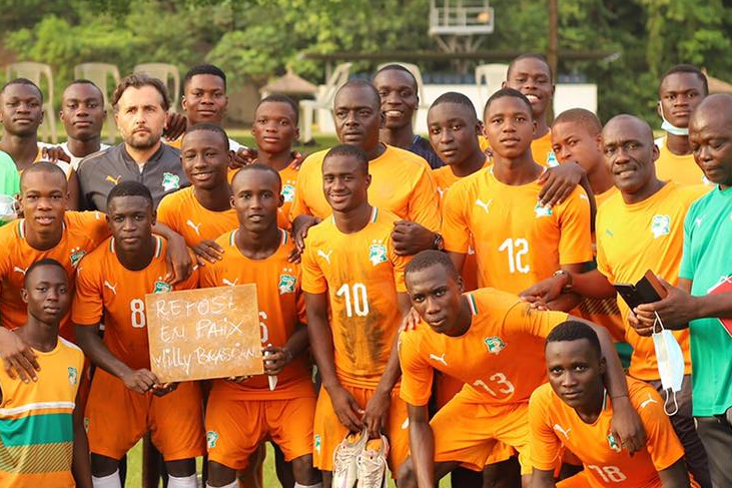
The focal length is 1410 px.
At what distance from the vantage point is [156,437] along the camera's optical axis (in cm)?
698

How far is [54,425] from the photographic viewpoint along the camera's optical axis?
656 centimetres

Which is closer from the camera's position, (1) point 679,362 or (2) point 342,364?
(1) point 679,362

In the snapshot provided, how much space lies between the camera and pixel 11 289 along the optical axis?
21.9 ft

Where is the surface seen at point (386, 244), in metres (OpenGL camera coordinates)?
(0.09, 0.00, -6.43)

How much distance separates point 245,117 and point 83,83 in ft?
123

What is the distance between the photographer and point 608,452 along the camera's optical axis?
5.79 m

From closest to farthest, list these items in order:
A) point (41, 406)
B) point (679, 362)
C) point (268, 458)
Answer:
point (679, 362)
point (41, 406)
point (268, 458)

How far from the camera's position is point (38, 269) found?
637 cm

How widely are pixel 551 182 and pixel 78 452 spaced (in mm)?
2589

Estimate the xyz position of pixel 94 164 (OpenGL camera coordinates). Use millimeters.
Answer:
(-1434, 419, -7399)

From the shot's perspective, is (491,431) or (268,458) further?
(268,458)

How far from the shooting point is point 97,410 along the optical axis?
23.1 feet

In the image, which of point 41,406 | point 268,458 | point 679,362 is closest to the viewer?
point 679,362

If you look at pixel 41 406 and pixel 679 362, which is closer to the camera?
pixel 679 362

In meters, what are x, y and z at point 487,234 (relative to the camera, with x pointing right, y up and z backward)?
(0.54, 0.04, -6.39)

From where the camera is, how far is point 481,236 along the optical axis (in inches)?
252

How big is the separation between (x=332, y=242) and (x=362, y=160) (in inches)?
15.7

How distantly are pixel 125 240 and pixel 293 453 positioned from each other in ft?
4.36

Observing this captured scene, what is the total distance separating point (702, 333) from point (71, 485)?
3005mm

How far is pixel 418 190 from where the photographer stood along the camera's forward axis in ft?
22.0

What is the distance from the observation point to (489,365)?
6.20 m

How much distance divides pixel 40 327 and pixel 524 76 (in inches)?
112
